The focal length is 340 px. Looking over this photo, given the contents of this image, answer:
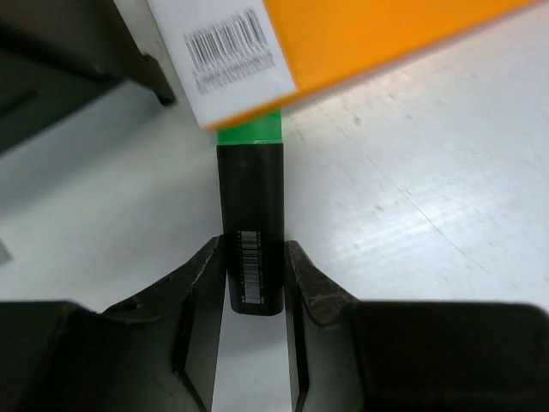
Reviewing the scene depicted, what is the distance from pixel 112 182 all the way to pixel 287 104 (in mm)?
86

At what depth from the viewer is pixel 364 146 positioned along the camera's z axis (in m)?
0.142

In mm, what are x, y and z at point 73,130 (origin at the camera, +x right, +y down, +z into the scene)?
(-87, -35, 149)

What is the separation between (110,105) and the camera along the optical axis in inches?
5.74

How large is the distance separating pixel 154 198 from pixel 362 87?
0.102 meters

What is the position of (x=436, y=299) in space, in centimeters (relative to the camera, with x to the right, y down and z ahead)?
(7.6, 4.1, 15.2)

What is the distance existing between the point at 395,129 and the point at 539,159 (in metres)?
0.061

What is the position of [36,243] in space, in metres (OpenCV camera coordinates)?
(-0.111, 0.016, 0.160)

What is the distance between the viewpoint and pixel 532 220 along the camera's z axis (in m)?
0.143

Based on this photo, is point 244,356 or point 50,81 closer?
point 50,81

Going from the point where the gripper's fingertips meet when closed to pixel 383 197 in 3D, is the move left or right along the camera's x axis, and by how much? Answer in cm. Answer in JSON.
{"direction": "right", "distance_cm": 5.5}

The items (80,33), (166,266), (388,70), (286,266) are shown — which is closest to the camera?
(80,33)

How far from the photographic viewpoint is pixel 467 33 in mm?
132

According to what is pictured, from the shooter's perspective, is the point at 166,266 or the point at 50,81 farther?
the point at 166,266

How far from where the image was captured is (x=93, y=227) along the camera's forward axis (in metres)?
0.156

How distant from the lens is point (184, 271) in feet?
0.339

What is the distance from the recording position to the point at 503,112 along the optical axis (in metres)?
0.136

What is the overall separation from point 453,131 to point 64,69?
14.3cm

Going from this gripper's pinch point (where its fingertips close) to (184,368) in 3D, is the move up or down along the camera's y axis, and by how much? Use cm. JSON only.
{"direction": "down", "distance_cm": 1.7}

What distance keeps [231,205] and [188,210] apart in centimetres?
2.7

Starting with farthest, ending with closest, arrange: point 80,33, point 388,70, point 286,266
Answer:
point 388,70 > point 286,266 > point 80,33

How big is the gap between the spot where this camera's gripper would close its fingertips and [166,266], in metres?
0.044

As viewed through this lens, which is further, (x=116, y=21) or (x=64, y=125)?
(x=64, y=125)

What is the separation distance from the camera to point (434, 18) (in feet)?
0.421

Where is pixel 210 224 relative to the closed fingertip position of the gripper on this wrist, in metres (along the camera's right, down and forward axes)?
(-0.021, -0.010, 0.003)

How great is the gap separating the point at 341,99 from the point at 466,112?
0.051 meters

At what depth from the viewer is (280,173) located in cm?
13.4
